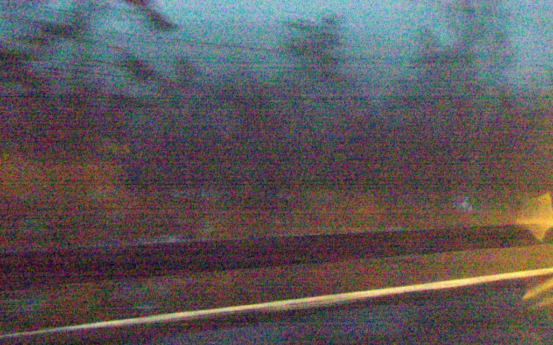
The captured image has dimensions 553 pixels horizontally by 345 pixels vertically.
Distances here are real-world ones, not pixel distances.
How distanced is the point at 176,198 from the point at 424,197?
30223 millimetres

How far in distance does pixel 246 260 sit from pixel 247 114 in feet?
96.1

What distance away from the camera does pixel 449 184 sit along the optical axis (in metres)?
45.8

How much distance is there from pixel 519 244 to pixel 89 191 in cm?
1334

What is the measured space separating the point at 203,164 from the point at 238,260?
4978 cm

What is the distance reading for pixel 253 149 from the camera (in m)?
34.7

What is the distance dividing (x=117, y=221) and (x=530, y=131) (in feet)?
90.9

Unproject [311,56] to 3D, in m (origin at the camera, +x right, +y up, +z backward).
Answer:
(2.15, 6.73, -31.89)

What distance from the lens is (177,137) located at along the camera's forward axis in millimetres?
56371

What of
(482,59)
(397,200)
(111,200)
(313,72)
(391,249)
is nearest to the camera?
(391,249)

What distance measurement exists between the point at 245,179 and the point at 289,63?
8.84 meters

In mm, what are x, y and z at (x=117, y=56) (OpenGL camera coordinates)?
(-9725, 6864, -33432)

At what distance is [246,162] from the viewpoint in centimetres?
3470

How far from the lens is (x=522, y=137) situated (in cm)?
3508

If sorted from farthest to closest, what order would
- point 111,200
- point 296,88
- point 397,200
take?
point 296,88 → point 397,200 → point 111,200

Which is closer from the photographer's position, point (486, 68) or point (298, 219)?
point (298, 219)

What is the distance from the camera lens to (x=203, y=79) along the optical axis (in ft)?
180

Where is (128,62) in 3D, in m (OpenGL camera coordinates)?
(-9.26, 6.66, -34.26)

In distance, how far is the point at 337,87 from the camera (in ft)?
101

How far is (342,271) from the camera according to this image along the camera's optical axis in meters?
21.5

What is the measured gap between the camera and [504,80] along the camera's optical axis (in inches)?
1358

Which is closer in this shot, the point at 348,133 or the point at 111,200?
the point at 111,200

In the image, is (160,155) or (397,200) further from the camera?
(160,155)
